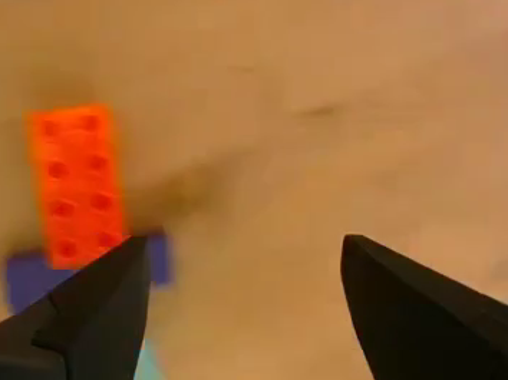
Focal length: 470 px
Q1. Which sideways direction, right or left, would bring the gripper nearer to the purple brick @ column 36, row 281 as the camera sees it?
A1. left

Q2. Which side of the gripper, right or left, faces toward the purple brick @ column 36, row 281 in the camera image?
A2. left

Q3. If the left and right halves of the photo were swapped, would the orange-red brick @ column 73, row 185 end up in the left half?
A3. no

